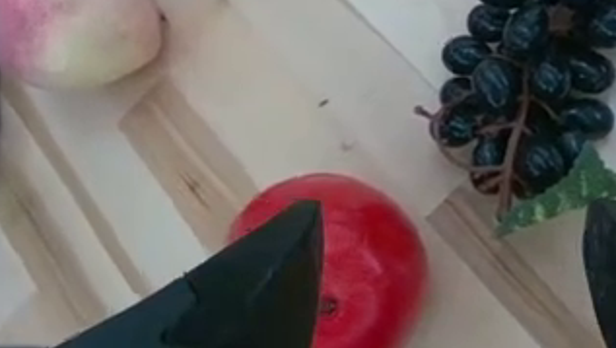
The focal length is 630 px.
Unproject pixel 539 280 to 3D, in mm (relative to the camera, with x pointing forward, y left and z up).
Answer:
(258, -97, -45)

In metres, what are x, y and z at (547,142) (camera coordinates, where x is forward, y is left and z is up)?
(0.229, -0.090, 0.011)

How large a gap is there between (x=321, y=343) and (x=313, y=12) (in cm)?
16.5

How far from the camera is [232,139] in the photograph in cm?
32.5

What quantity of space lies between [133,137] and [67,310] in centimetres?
9.5

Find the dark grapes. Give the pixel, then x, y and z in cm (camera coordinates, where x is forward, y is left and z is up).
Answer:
(558, 37), at (23.4, -9.8, 5.3)

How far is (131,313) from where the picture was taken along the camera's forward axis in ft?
0.23

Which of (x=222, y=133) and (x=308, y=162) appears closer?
(x=308, y=162)

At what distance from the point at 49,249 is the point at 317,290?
0.29 metres

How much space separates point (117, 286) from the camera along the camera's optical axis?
342 mm

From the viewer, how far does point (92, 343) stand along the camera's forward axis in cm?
6.6

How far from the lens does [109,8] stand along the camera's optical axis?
0.30 meters

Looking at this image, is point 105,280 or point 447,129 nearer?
point 447,129

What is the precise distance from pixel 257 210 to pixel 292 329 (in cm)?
16.0

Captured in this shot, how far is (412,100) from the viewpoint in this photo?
0.29 m

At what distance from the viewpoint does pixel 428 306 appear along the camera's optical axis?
10.85 inches

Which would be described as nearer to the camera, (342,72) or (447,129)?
(447,129)

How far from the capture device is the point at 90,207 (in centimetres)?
35.5
